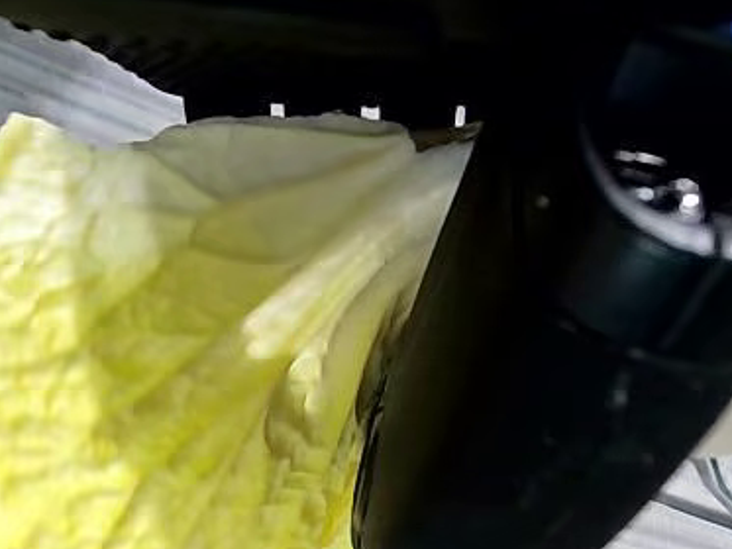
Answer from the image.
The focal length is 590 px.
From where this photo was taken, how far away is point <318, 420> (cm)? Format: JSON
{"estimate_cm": 8.6}
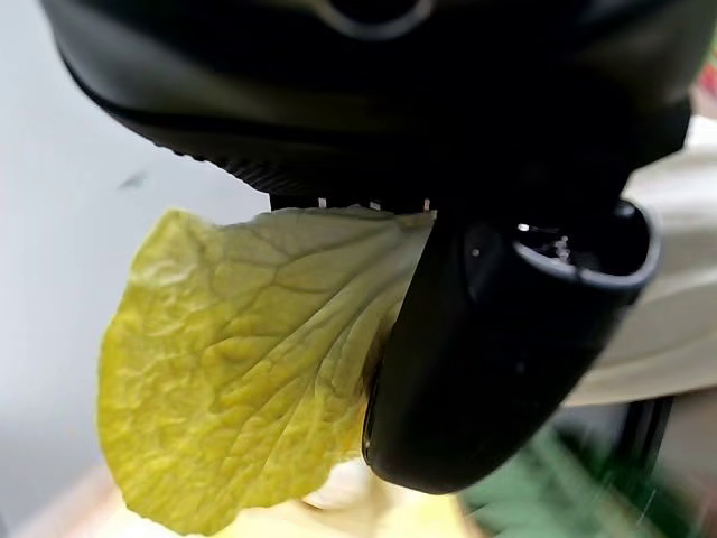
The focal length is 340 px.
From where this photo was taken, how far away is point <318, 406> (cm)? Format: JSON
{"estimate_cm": 10.4}
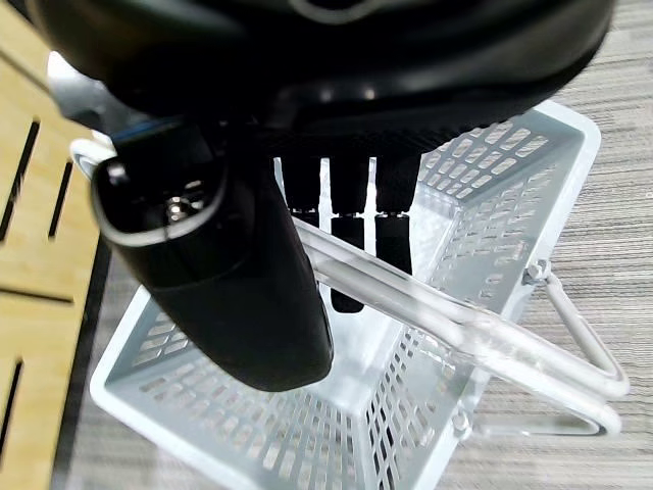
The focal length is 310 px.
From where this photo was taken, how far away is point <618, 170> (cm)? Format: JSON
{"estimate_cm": 63.8}
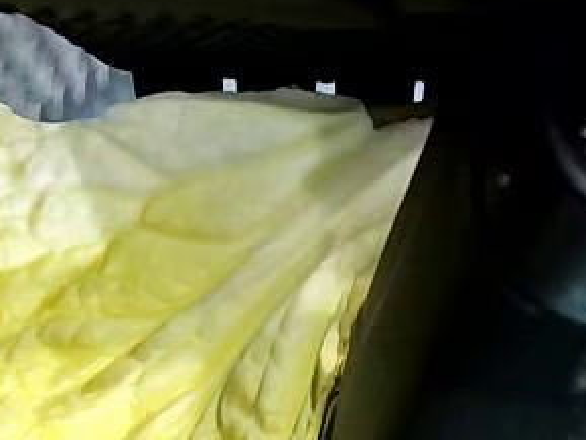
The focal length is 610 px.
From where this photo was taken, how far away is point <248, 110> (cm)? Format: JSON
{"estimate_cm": 9.4}
